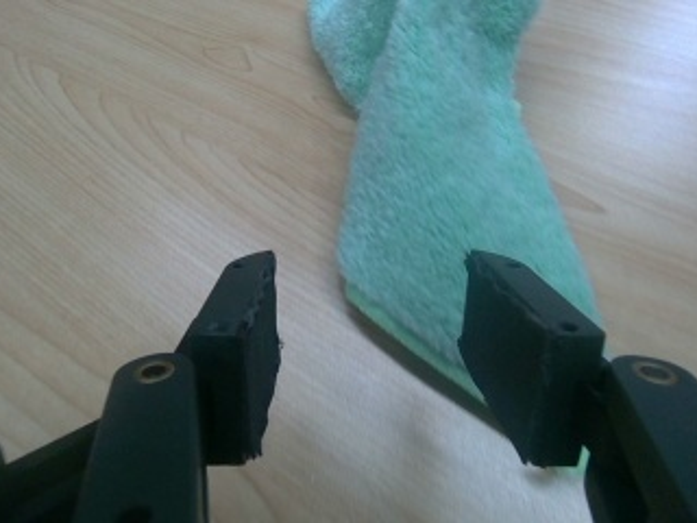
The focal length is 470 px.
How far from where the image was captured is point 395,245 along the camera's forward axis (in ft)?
0.545

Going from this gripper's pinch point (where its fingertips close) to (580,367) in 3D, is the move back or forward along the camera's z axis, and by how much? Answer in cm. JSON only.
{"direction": "back", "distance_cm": 4.0}

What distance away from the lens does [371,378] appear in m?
0.157

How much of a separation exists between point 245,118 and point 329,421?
0.460 ft

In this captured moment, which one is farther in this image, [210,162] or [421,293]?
[210,162]

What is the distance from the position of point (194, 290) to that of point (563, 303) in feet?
0.433

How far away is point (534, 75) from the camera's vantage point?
0.226m

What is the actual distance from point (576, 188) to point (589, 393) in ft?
0.464

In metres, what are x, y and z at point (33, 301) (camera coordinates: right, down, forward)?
(-0.119, 0.015, 0.173)

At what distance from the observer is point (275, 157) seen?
0.204 meters

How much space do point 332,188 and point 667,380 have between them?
0.145 meters

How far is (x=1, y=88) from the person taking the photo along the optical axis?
23.1 centimetres

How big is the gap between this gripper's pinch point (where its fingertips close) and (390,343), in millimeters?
55

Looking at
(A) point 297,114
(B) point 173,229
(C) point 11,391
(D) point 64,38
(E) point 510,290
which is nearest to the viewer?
(E) point 510,290

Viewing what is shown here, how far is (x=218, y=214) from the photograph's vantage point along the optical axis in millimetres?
190

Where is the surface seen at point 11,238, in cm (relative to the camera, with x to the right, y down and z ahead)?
(-13.8, -0.9, 18.7)

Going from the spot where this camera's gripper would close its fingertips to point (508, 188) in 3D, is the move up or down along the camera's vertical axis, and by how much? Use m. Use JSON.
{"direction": "up", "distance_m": 0.035}

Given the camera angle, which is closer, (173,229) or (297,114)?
(173,229)

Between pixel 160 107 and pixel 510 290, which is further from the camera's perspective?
pixel 160 107

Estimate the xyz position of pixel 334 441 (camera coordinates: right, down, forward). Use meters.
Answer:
(-0.005, 0.056, 0.148)

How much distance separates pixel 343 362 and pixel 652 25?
0.233 meters

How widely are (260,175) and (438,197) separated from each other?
0.077 metres

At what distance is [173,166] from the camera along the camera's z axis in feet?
0.666

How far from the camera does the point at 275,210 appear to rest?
19.1cm

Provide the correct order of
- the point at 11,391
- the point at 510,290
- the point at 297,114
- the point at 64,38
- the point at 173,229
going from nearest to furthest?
the point at 510,290
the point at 11,391
the point at 173,229
the point at 297,114
the point at 64,38

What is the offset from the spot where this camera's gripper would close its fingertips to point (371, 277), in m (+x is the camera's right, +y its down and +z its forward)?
(0.003, -0.003, 0.052)

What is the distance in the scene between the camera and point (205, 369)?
0.238 feet
